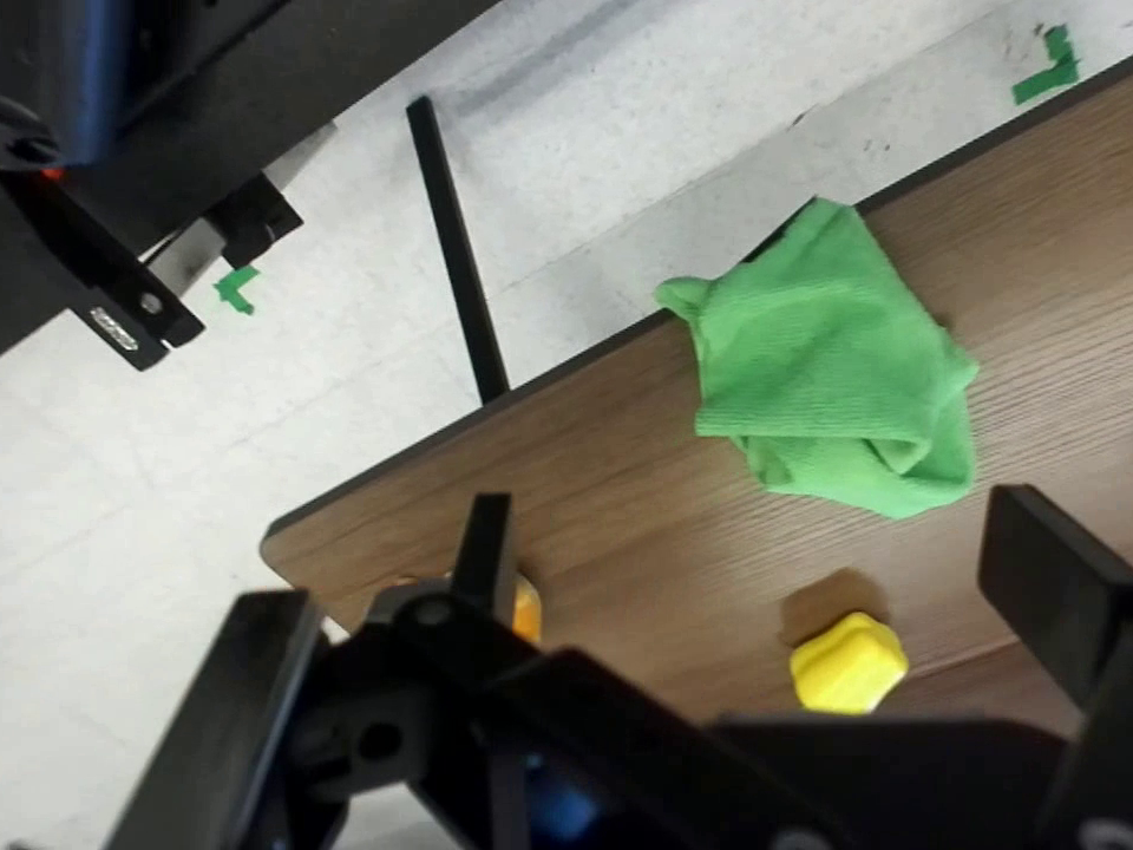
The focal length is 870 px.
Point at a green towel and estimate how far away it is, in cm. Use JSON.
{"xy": [834, 370], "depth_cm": 33.4}
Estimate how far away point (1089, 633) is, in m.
0.129
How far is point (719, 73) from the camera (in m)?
1.000
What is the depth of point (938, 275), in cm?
36.7
